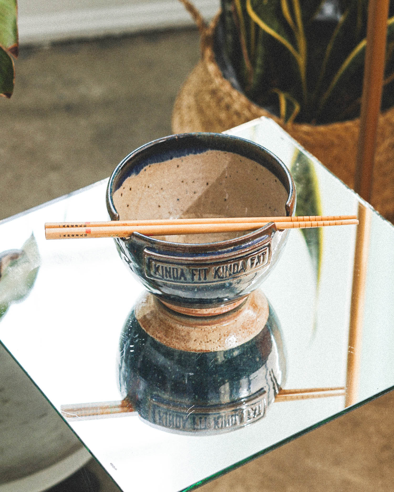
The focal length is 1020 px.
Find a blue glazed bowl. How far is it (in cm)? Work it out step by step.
Position in the image: (202, 195)
Edge pixels: (196, 134), (208, 314)
Size in pixels = sqrt((208 - 196)**2 + (314 - 134)**2) = 180 px
True size ~ 13.9 cm
Distance = focal length * true size / size in pixels = 1020 * 13.9 / 180 = 78.8 cm
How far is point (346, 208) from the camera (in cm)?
89.5
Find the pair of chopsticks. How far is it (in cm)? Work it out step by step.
Position in the image: (188, 225)
Edge pixels: (45, 230), (357, 220)
Size in pixels = sqrt((357 - 45)**2 + (230 - 220)**2) = 312 px
True size ~ 21.9 cm
Distance = focal length * true size / size in pixels = 1020 * 21.9 / 312 = 71.6 cm
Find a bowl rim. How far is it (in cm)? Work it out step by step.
Position in the image: (200, 140)
Edge pixels: (105, 192), (293, 183)
Size in pixels = sqrt((293 - 105)**2 + (192 - 183)**2) = 188 px
True size ~ 13.8 cm
Distance = focal length * true size / size in pixels = 1020 * 13.8 / 188 = 74.9 cm
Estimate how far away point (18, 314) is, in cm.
81.9
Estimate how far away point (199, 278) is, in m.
0.70
